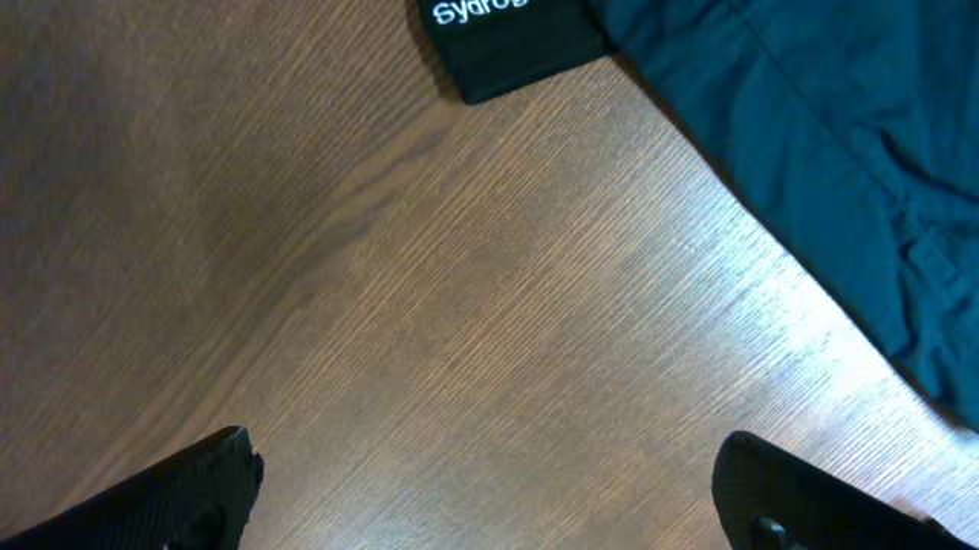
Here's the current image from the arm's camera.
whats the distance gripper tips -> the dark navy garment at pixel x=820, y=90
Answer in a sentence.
From the end effector fingertips to the dark navy garment it is 0.22 m.

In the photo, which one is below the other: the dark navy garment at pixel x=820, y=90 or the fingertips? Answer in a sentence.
In the photo, the fingertips are below the dark navy garment at pixel x=820, y=90.

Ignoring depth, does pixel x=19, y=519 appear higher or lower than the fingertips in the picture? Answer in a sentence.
In the picture, pixel x=19, y=519 appears lower than the fingertips.

